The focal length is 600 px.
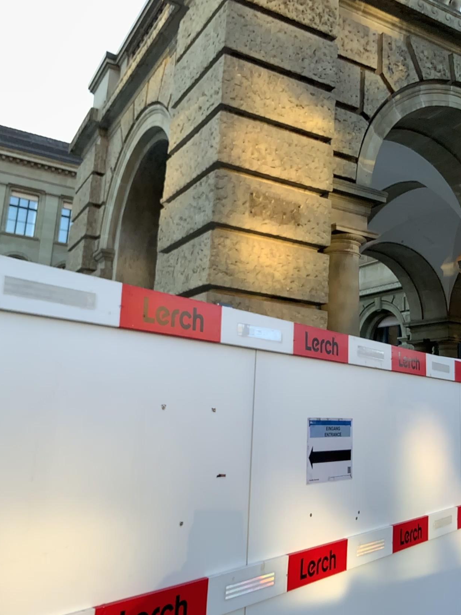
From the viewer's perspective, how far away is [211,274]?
15.4 ft

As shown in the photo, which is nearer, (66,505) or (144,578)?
(66,505)

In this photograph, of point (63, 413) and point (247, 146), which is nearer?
point (63, 413)

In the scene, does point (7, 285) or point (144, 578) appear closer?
point (7, 285)

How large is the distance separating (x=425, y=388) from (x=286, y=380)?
1.49 m

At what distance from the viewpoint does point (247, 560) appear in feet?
7.88

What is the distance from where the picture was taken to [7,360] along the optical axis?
1.68 metres

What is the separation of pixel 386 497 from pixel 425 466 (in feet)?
1.73

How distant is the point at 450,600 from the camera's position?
12.7 ft

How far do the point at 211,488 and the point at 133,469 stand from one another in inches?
16.0

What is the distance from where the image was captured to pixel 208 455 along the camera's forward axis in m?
2.27

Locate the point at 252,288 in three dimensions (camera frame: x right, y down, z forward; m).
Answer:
(0.18, -0.15, 4.78)

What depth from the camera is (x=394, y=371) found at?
3485 millimetres

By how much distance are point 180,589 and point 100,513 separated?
46 centimetres

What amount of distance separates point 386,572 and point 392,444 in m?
0.67

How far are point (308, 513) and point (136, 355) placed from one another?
1248 millimetres

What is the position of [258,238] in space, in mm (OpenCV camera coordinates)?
(229, -564, 4857)

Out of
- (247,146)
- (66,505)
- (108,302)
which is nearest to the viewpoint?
(66,505)

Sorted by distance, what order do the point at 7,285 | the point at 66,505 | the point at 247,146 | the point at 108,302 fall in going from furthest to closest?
the point at 247,146 > the point at 108,302 > the point at 66,505 > the point at 7,285

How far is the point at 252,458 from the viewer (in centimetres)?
247

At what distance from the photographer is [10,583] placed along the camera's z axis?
165cm

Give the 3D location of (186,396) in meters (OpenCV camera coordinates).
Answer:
(-0.16, 0.33, 2.20)

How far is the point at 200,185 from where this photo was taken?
495cm
